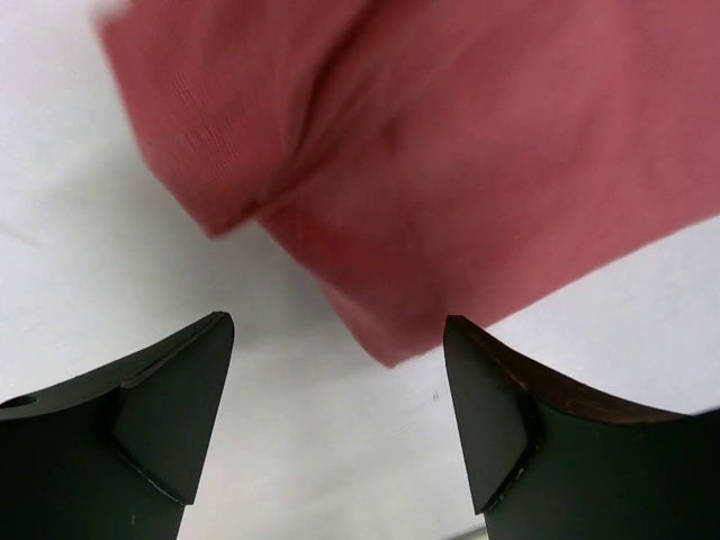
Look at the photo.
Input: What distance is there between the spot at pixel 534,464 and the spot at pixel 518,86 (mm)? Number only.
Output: 102
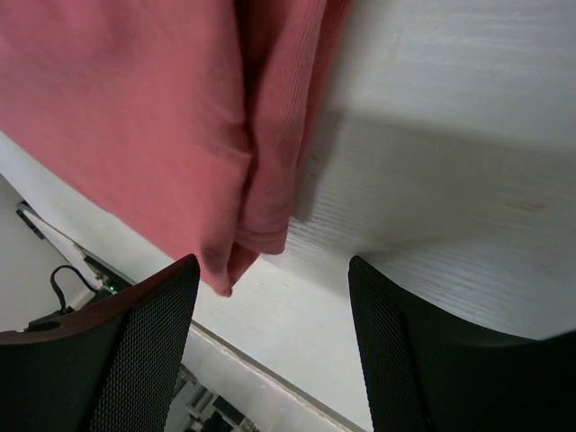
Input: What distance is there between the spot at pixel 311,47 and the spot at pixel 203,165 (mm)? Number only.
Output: 61
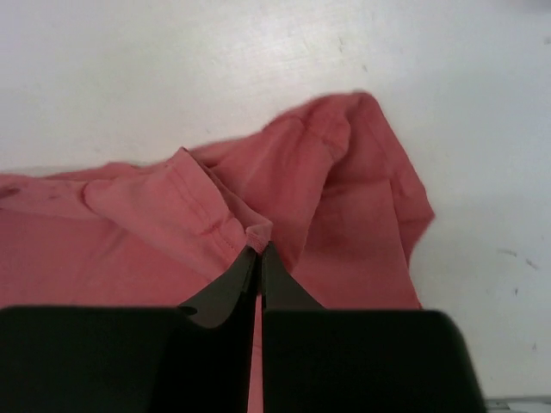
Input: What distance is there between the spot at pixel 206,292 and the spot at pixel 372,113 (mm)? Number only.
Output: 214
